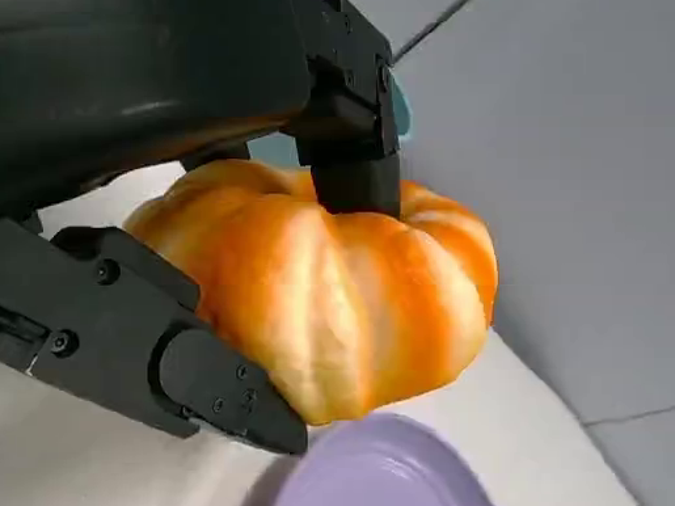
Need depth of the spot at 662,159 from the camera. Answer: Roughly 13.7 in from the viewpoint.
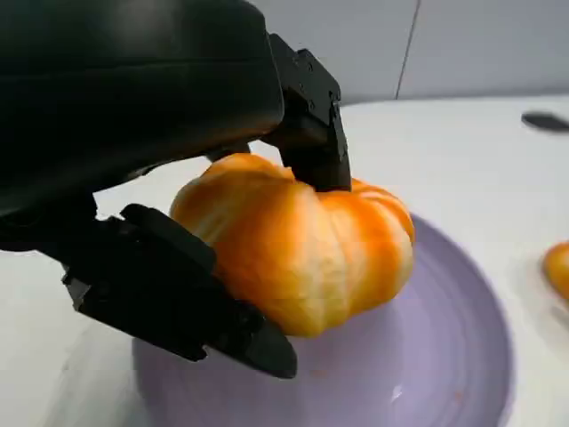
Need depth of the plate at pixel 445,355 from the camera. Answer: Roughly 7.1 in from the viewpoint.
